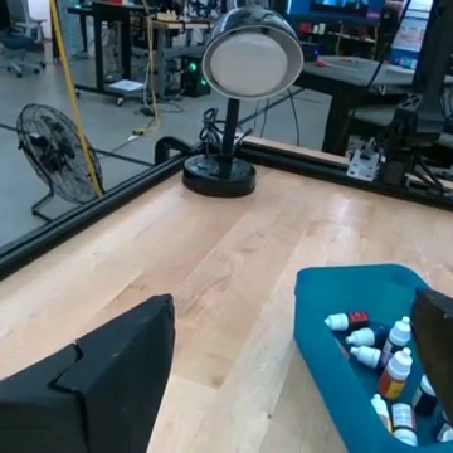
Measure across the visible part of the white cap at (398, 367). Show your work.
True size ≈ 2.7 cm
Edge pixels: (393, 378), (408, 348)
Size in pixels = √((408 − 393)² + (378 − 348)²) = 34 px
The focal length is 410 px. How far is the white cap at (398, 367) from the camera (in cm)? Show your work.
Distance from the camera = focal length × true size / size in pixels = 410 × 2.7 / 34 = 32.6 cm
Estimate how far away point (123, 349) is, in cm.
7.3
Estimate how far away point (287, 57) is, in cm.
50.4
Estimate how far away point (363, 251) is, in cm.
56.6
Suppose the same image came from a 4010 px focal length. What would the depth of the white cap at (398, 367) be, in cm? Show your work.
Distance from the camera = focal length × true size / size in pixels = 4010 × 2.7 / 34 = 318.4 cm
